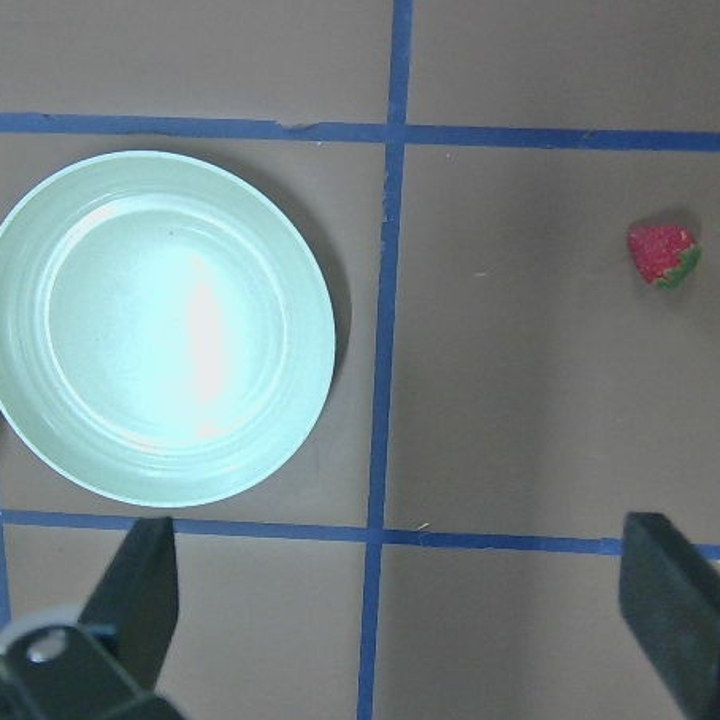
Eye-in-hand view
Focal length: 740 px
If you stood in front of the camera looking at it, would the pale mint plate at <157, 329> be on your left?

No.

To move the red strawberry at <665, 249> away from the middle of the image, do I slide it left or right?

Right.

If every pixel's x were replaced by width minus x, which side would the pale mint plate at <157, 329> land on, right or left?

Right.

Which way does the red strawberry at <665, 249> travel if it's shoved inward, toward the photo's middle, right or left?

Left.

